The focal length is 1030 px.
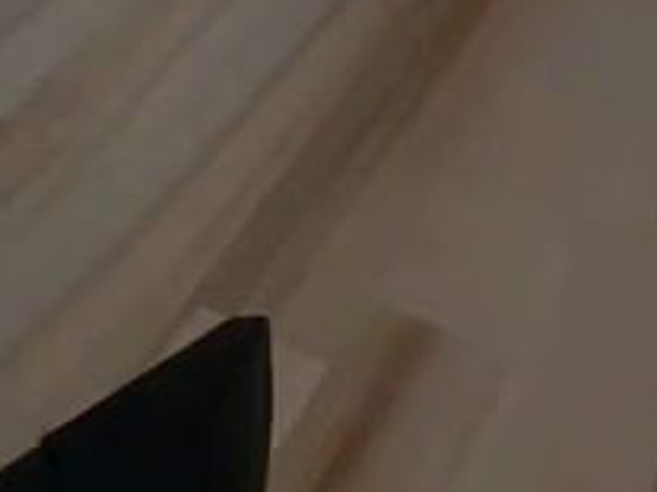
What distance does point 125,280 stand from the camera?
0.991ft

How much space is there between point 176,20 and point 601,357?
0.637ft

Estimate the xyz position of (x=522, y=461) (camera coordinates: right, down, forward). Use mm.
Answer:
(51, 57, 271)

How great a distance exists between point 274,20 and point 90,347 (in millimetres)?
150

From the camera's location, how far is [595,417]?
0.919 ft

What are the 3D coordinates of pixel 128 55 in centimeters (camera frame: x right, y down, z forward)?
(-6.9, -6.7, 36.2)

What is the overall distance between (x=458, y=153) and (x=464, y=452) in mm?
109

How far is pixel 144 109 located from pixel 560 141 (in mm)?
141

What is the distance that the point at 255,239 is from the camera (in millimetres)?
314

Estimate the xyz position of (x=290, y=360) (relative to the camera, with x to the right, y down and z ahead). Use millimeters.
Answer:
(-10, 31, 288)

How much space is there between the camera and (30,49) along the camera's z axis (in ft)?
1.186

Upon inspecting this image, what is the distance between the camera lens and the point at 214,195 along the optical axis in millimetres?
324

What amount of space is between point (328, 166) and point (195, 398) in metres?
0.250

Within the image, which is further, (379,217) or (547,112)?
(547,112)

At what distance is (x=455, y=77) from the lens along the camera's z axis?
0.363 meters

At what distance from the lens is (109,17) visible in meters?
0.374

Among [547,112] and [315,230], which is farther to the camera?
[547,112]

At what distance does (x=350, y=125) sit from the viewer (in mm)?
345

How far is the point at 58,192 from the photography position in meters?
0.322

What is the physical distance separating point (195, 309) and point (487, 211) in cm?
9.7
